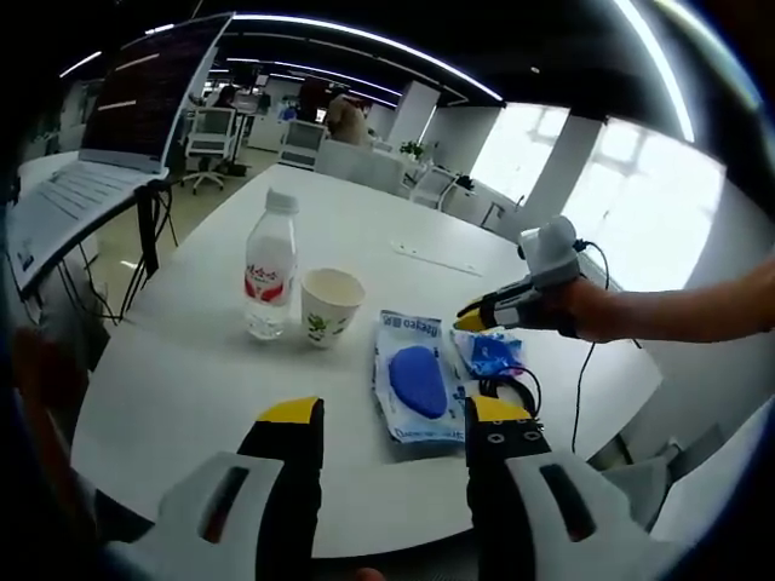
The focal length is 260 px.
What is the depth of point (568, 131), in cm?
232.8
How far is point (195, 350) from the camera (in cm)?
21.9
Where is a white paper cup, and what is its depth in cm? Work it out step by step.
Location: (332, 293)
Opposite edges: (306, 335), (343, 271)
Apparent size = √((343 − 306)² + (335 − 271)²) = 74 px
Physical size ≈ 9.0 cm
Distance from the camera = focal length × physical size ÷ apparent size = 260 × 9.0 ÷ 74 = 31.6 cm
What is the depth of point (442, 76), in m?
3.96
